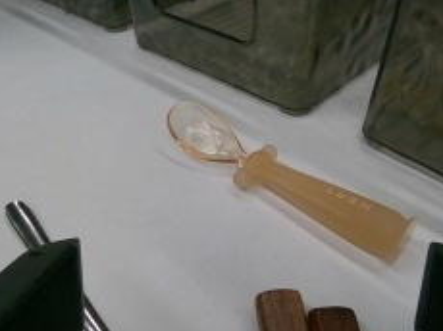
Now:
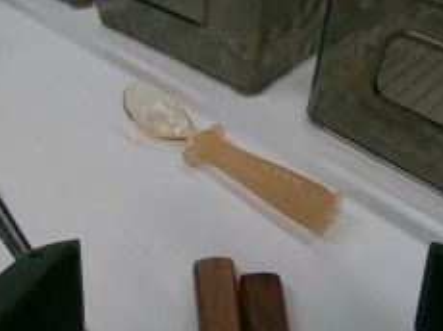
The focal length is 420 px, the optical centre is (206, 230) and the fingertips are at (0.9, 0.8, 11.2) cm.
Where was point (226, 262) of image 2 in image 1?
[293, 295]
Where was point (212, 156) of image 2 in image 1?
[265, 179]
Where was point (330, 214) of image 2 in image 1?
[401, 241]
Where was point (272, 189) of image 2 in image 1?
[335, 214]
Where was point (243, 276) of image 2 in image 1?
[313, 311]
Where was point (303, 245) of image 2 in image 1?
[373, 275]
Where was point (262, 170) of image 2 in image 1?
[325, 193]
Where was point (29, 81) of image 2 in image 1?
[66, 103]
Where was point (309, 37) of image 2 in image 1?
[359, 55]
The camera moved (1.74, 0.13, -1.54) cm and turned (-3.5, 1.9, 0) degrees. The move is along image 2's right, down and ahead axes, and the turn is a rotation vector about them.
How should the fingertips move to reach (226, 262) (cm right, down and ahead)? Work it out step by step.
In image 1: (293, 295)
Lens distortion: small
Without the rotation = (293, 295) rotated by (3.5, -1.9, 0) degrees = (278, 269)
Shift in x = 278 − 226 = 52 px
Pixels from centre = 278 − 206 = 72 px
Depth = (focal length × move right − pixels from centre × move ahead) / shift = (420 × 1.74 − 72 × (-1.54)) / 52 = (730.8 − (-110.88)) / 52 = 841.68 / 52 = 16.2 cm
Right of the camera = (x − centre x) × depth / focal length = (226 − 206) × 16.2 / 420 = 0.8 cm
Down from the camera = (y − centre y) × depth / focal length = (262 − 230) × 16.2 / 420 = 1.2 cm
Offset = (right, down, depth) − fingertips = (0.8, 1.2, 16.2) − (0.9, 0.8, 11.2) = (-0.1, 0.4, 5.0) cm
Is that point where the fingertips would close? no
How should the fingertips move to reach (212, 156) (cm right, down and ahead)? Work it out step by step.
In image 1: (265, 179)
Lens distortion: small
Without the rotation = (265, 179) rotated by (3.5, -1.9, 0) degrees = (251, 153)
Shift in x = 251 − 212 = 39 px
Pixels from centre = 251 − 206 = 45 px
Depth = (focal length × move right − pixels from centre × move ahead) / shift = (420 × 1.74 − 45 × (-1.54)) / 39 = (730.8 − (-69.3)) / 39 = 800.1 / 39 = 20.5 cm
Right of the camera = (x − centre x) × depth / focal length = (212 − 206) × 20.5 / 420 = 0.3 cm
Down from the camera = (y − centre y) × depth / focal length = (156 − 230) × 20.5 / 420 = -3.6 cm
Offset = (right, down, depth) − fingertips = (0.3, -3.6, 20.5) − (0.9, 0.8, 11.2) = (-0.6, -4.4, 9.3) cm
Is that point where the fingertips would close? no
